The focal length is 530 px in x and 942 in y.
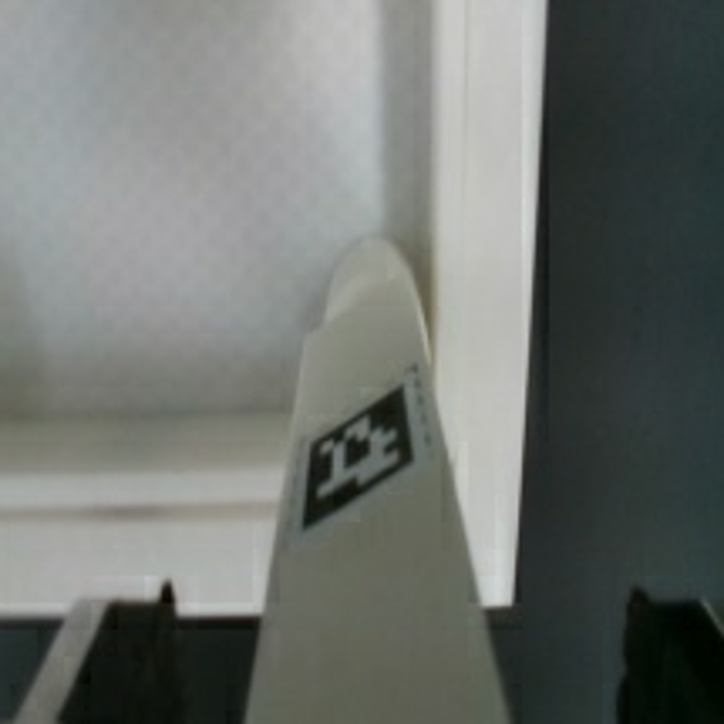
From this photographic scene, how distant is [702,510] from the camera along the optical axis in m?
0.201

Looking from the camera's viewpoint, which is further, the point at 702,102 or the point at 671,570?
the point at 671,570

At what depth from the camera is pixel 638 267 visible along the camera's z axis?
0.183 m

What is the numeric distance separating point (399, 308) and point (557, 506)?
0.101m

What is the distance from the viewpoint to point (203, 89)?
6.80 inches

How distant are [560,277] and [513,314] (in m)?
0.038

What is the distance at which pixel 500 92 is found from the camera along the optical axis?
0.144 meters

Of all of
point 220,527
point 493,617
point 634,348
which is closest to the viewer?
point 220,527

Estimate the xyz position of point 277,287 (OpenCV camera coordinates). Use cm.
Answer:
(-2.9, -1.5, 18.5)

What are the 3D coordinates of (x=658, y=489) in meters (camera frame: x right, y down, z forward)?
(0.111, 0.027, 0.200)

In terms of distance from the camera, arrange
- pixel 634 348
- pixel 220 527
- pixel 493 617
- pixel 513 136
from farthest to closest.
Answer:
1. pixel 493 617
2. pixel 634 348
3. pixel 220 527
4. pixel 513 136

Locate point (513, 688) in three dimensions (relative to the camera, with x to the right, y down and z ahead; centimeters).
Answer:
(6.2, 7.5, 21.8)

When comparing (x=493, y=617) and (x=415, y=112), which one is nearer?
(x=415, y=112)

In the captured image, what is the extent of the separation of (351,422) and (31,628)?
7.06 inches

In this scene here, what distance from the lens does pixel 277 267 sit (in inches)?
7.24

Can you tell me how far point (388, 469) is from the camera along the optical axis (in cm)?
9.1

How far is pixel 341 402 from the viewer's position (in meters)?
0.113

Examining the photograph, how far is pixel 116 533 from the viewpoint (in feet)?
0.557

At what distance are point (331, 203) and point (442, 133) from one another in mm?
46

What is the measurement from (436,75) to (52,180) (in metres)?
0.129

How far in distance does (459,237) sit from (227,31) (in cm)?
8.2

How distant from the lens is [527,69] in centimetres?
14.3
